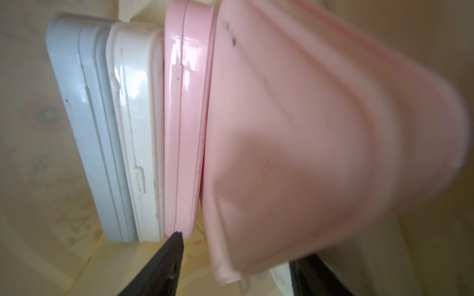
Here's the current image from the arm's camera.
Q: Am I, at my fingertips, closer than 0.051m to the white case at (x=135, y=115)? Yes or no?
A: No.
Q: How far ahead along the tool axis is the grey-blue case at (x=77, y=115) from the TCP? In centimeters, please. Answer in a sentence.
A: The remaining forward travel before the fingers are even with the grey-blue case at (x=77, y=115) is 4.3cm.
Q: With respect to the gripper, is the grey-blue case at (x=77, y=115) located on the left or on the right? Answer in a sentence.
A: Measured against the claw, the grey-blue case at (x=77, y=115) lies left.
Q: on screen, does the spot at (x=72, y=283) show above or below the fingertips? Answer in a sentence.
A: In the photo, the spot at (x=72, y=283) is below the fingertips.
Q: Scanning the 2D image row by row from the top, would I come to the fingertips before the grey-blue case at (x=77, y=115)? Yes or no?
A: No.
